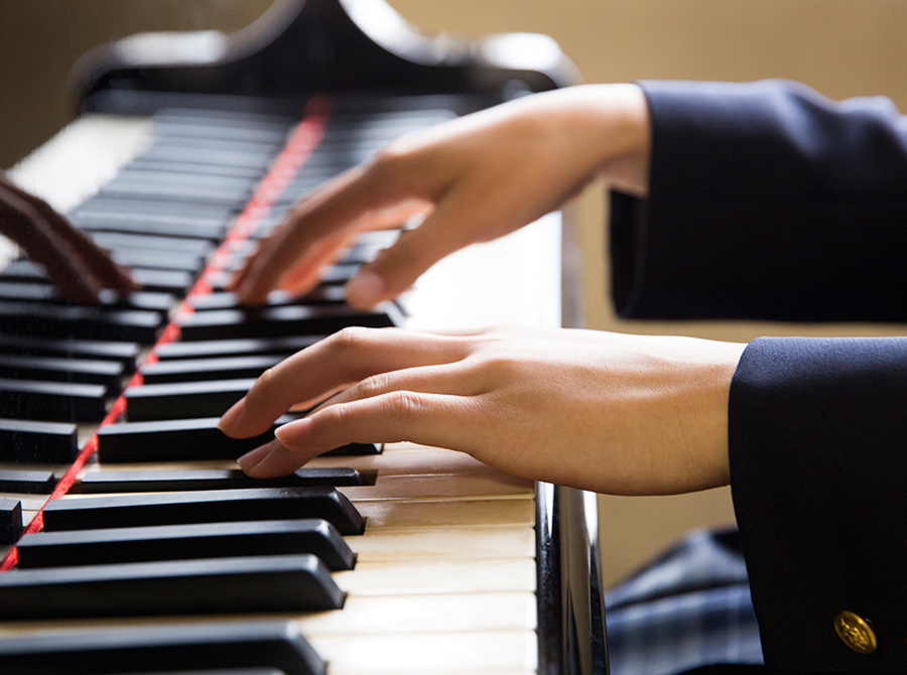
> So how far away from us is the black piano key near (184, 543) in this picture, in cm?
36.9 cm.
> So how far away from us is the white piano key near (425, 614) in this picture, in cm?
35.1 cm.
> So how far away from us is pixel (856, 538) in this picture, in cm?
38.0 cm.
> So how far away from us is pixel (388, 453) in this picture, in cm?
43.3 cm.
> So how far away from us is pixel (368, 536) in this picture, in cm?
38.4 cm.
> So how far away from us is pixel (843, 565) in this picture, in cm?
38.2 cm.
